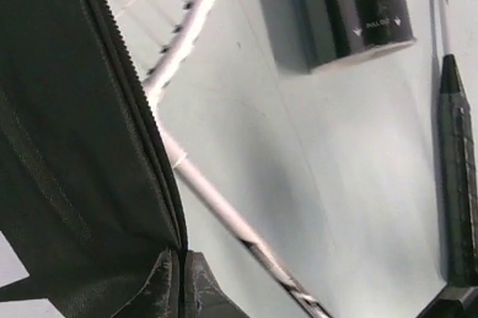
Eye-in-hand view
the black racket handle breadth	0.03 m
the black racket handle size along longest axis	0.20 m
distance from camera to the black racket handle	0.41 m
